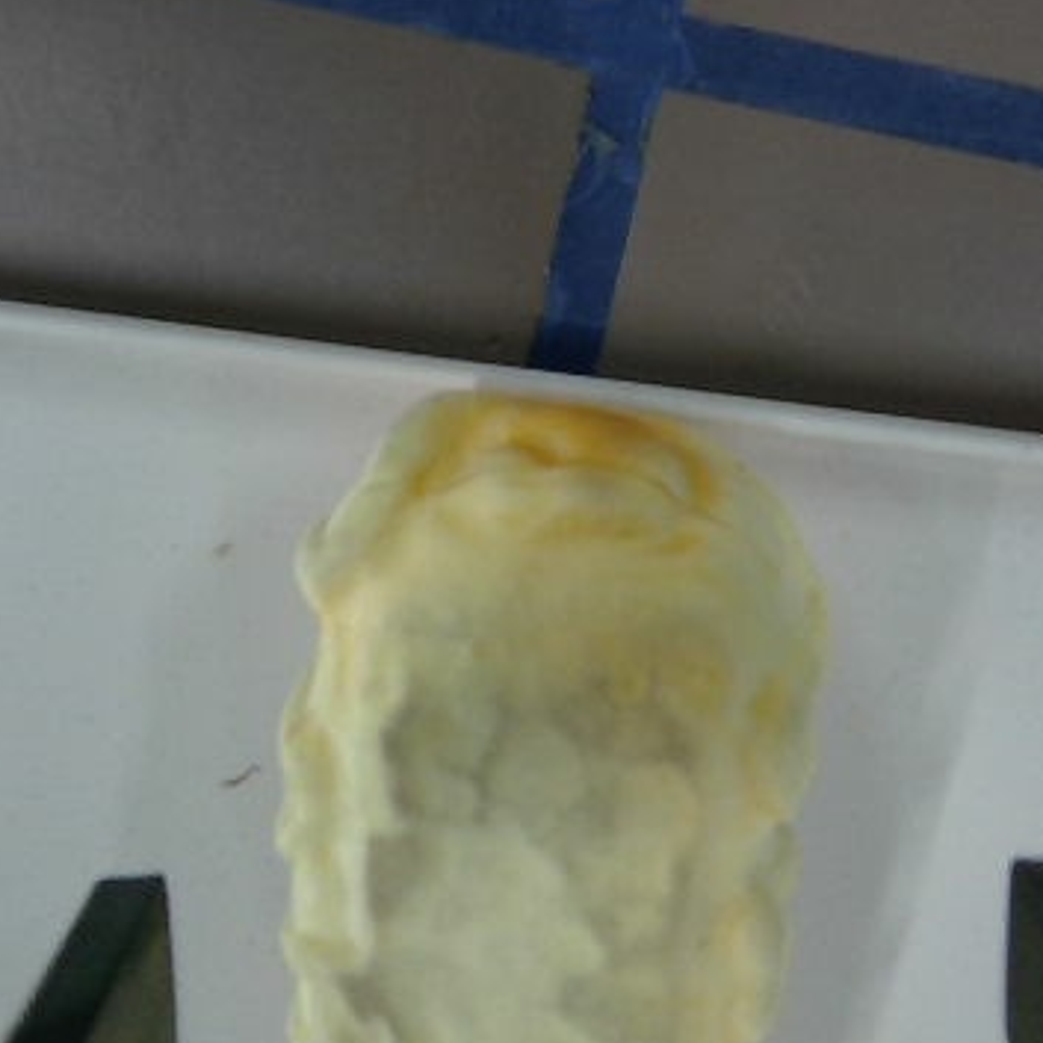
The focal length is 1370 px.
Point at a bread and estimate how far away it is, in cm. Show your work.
Pixel: (548, 719)
Opposite edges: (286, 745), (805, 775)
Span in the image = sqrt((805 - 286)**2 + (775 - 745)**2) = 520 px
Physical span ~ 6.5 cm
Depth = focal length * physical span / span in the image = 1370 * 6.5 / 520 = 17.1 cm
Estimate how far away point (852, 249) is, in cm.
19.1
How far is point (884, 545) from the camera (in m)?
0.20
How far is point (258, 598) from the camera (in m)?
0.21
